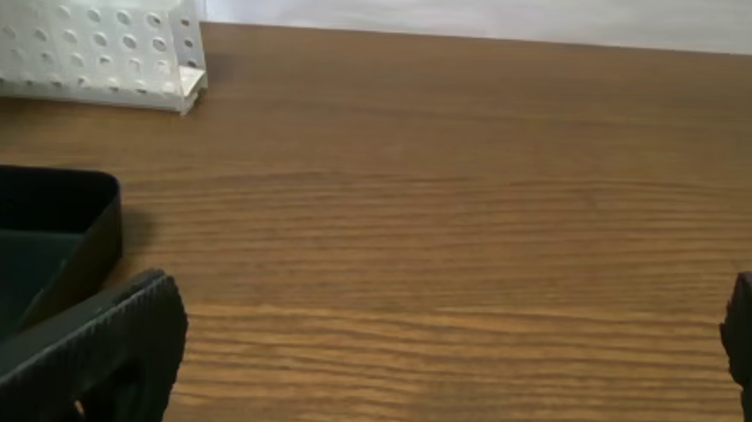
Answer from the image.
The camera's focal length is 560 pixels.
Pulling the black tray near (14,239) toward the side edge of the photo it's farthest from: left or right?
right
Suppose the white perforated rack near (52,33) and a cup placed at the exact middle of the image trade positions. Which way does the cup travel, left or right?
left
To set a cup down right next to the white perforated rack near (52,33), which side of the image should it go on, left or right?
left
